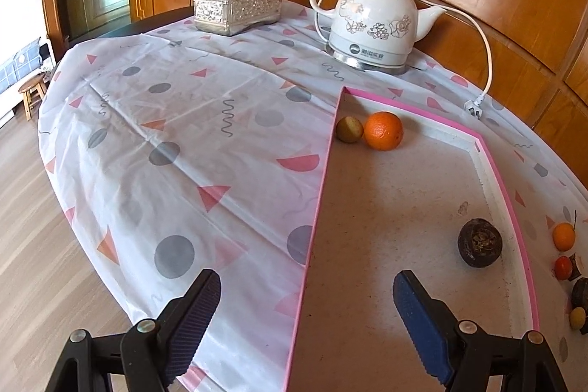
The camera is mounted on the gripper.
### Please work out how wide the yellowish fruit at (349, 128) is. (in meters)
0.026 meters

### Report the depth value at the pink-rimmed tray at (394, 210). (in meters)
0.203 meters

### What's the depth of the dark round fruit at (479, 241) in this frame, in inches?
6.7 inches

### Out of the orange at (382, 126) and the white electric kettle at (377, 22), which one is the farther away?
The white electric kettle

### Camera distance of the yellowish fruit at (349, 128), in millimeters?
232 millimeters

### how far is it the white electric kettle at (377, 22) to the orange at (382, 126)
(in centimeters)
22.6 centimeters

